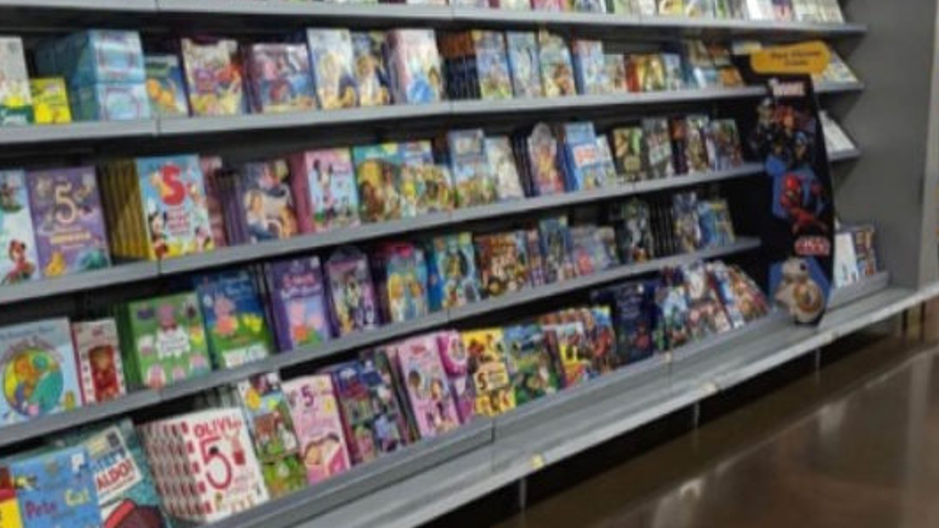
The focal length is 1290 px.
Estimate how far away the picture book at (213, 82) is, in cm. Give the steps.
Opposite edges: (213, 40), (213, 116)
Physical span ≈ 21.2 cm
Span in pixels = 116 − 40 = 76 px
Distance from the camera = focal length × physical span / span in pixels = 1290 × 21.2 / 76 = 359.8 cm
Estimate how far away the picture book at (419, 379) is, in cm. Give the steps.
Opposite edges: (412, 336), (440, 434)
Physical span ≈ 33.5 cm
Span in pixels = √((440 − 412)² + (434 − 336)²) = 102 px
Distance from the camera = focal length × physical span / span in pixels = 1290 × 33.5 / 102 = 423.7 cm
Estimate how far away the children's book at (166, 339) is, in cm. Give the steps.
Opposite edges: (156, 296), (173, 383)
Physical span ≈ 24.2 cm
Span in pixels = √((173 − 156)² + (383 − 296)²) = 89 px
Distance from the camera = focal length × physical span / span in pixels = 1290 × 24.2 / 89 = 350.8 cm
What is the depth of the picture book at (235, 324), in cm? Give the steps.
Opposite edges: (224, 272), (247, 363)
Physical span ≈ 27.2 cm
Span in pixels = √((247 − 224)² + (363 − 272)²) = 94 px
Distance from the camera = focal length × physical span / span in pixels = 1290 × 27.2 / 94 = 373.3 cm
